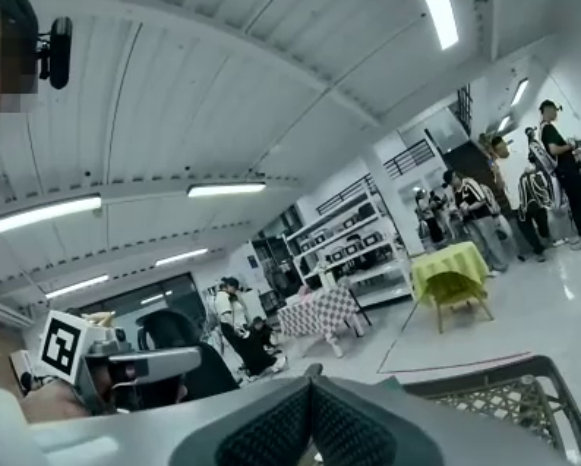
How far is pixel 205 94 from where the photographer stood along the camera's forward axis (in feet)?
6.051

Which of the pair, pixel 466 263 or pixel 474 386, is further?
pixel 466 263

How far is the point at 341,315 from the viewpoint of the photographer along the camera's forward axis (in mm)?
2427

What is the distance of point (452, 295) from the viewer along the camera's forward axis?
1749mm

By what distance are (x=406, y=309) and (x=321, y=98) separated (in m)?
2.812

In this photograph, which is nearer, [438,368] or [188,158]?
[438,368]

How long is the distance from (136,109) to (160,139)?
46.8 cm

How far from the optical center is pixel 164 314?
0.671 metres

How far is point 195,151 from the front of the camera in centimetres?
249.5

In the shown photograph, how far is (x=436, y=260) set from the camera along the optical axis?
1.577 metres

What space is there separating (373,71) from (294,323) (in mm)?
3221

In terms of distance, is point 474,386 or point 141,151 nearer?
point 474,386

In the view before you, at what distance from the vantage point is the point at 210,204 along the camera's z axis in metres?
3.856

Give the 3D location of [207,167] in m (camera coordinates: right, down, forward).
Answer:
(-1.105, -0.878, 2.891)

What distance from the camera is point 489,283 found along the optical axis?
202.0 centimetres

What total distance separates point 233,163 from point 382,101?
2.314m

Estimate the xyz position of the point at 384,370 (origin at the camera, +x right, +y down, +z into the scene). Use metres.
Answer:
(0.813, 1.183, 1.595)

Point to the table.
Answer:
(564, 397)
